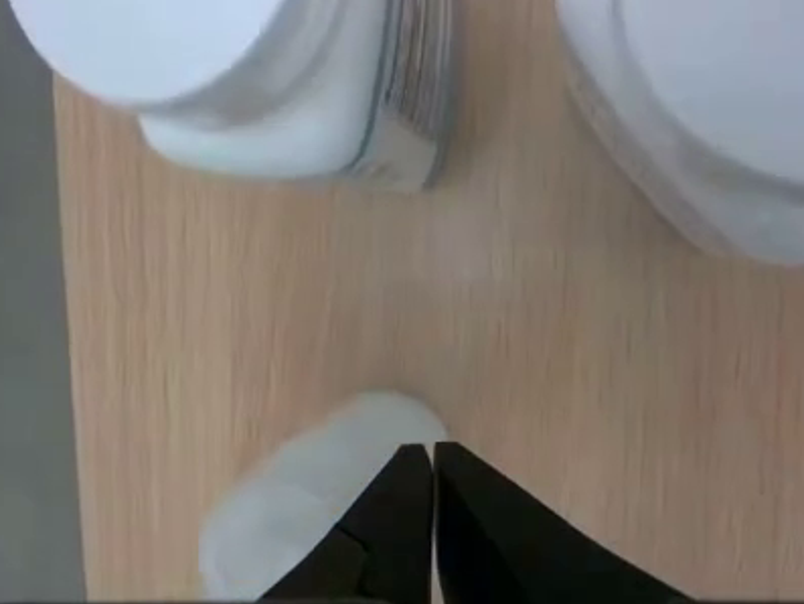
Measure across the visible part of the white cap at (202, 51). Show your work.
Actual size: about 3.1 cm
Endpoints: (39, 51), (314, 51)
Size in pixels = 314 - 39 = 275 px
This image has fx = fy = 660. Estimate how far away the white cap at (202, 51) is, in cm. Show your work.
Depth = focal length * actual size / size in pixels = 660 * 3.1 / 275 = 7.4 cm
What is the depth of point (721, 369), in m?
0.13
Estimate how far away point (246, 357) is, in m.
0.16
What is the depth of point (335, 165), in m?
0.09
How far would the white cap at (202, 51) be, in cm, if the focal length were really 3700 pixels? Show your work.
Depth = focal length * actual size / size in pixels = 3700 * 3.1 / 275 = 41.7 cm
